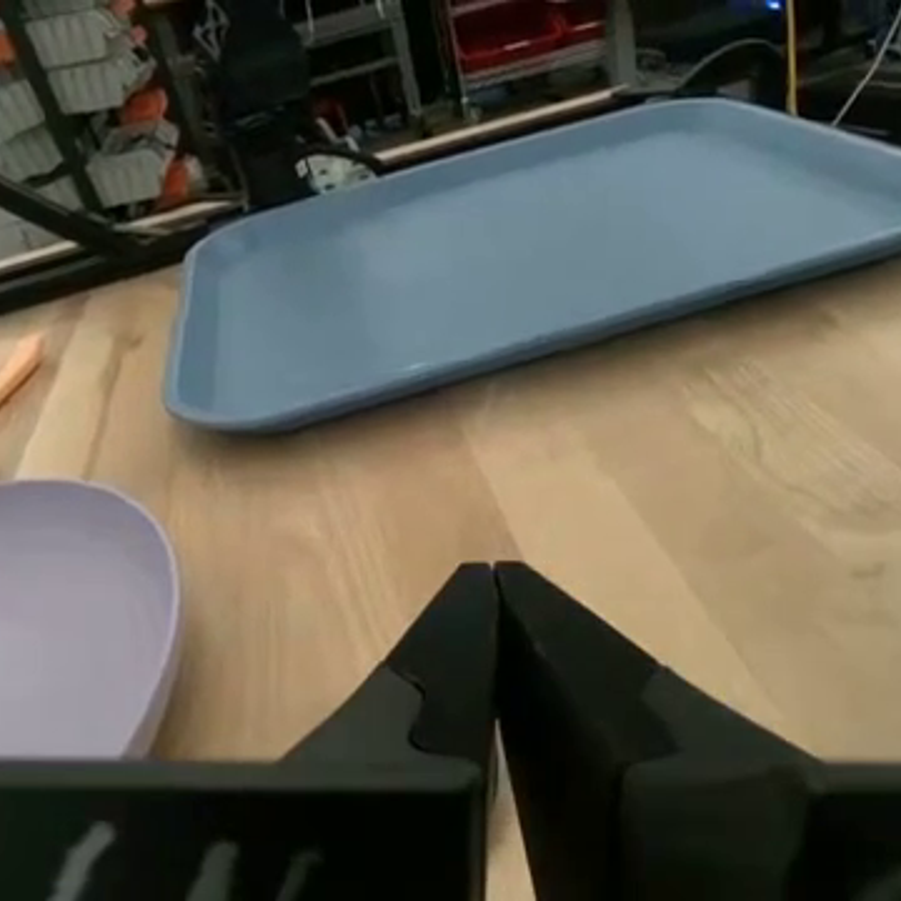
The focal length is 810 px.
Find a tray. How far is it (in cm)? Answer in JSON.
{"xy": [559, 239], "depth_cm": 51.4}
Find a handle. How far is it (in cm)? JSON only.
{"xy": [23, 361], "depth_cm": 53.7}
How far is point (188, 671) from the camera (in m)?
0.281
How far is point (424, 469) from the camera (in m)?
0.349
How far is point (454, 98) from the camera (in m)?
3.727
